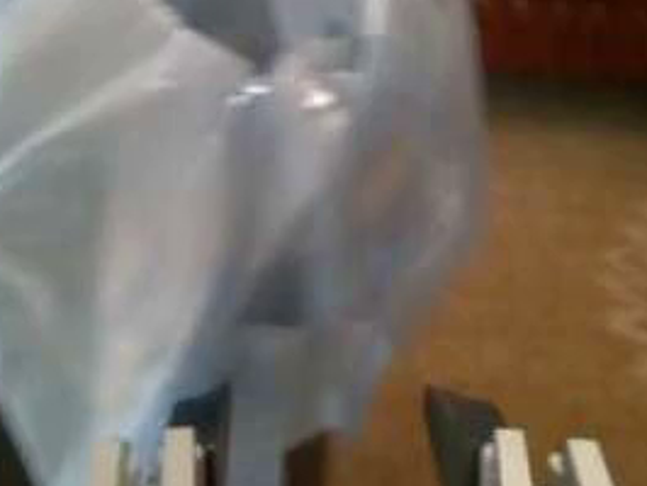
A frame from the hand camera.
The spot at (x=499, y=275) appears at a camera distance of 68.7 cm.
Looking at the spot at (x=577, y=292) and the spot at (x=558, y=207), the one further back is the spot at (x=558, y=207).
The spot at (x=572, y=365) and the spot at (x=499, y=275) sit about 9.9 cm from each other.
Taking depth into account, the spot at (x=577, y=292) and the spot at (x=621, y=295) are 3.8 cm apart.
The z-distance from the camera to the spot at (x=572, y=365) is 60.8 cm.
